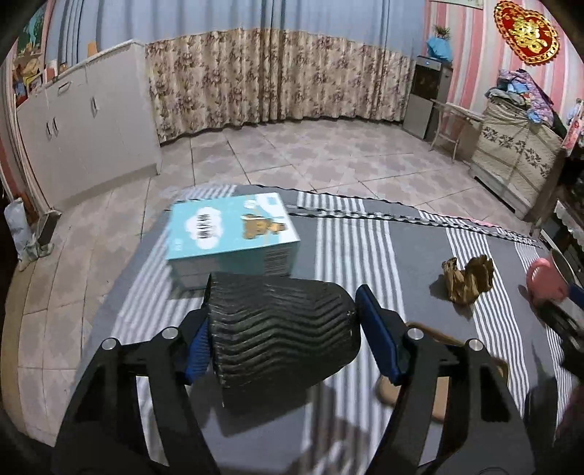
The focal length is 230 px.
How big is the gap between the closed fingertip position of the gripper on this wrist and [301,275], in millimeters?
80

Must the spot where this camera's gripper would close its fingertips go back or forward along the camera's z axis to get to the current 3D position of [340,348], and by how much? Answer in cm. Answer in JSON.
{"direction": "back", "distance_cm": 4.2}

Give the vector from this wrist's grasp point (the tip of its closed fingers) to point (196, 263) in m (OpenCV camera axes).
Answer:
(-0.075, -0.010, 0.035)

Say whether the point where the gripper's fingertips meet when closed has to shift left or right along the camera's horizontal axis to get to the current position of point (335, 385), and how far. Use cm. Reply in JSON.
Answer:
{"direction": "right", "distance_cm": 3.2}

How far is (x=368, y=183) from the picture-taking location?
4.211ft

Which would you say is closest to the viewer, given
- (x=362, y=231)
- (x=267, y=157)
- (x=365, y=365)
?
(x=365, y=365)

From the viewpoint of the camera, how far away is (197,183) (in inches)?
47.21

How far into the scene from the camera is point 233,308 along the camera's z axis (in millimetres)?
83

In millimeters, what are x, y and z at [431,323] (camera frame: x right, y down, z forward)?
(132, 86, 171)

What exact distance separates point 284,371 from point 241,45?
6.846ft

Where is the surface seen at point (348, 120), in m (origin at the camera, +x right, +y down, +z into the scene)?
(0.656, -1.286, 2.320)

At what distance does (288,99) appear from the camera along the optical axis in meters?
1.916

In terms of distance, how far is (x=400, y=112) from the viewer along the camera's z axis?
2323 mm

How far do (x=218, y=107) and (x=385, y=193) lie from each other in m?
1.546

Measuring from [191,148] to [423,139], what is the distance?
244.7 centimetres

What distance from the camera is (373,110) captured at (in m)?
2.268

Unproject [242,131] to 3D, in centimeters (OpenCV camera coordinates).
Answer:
(-44.5, -90.7, 185.2)

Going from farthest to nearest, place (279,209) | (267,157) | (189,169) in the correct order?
(267,157) → (189,169) → (279,209)

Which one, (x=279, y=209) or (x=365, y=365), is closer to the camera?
(x=365, y=365)

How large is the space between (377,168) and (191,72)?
1.660 m

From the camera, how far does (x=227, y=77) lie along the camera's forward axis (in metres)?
1.539

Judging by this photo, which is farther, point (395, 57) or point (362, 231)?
point (395, 57)

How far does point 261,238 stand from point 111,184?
1.578m

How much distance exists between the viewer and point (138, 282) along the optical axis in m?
0.184

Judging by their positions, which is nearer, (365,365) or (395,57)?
(365,365)

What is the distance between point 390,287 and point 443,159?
225.9 centimetres

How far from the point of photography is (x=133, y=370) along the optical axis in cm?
5.2
